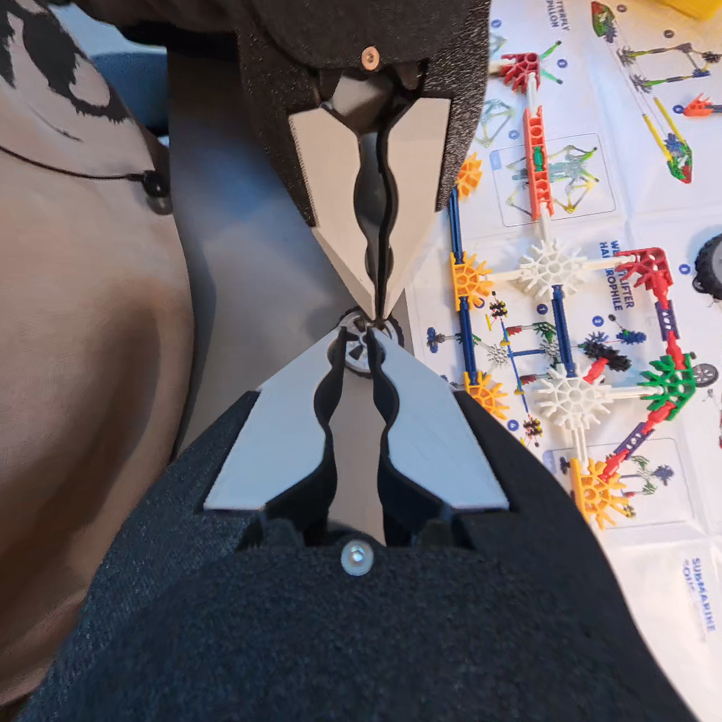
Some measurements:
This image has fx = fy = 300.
The depth of point x=305, y=365 is 4.2 inches.
Point x=141, y=541 lies at roughly 2.3 inches from the camera.
Measured from the camera, point x=414, y=161 is 5.0 inches away.
Point x=649, y=263 sits deeper in the scene than point x=52, y=155, by 1.3 inches.
Out of point x=165, y=119 and point x=383, y=296, closest to the camera is point x=383, y=296.
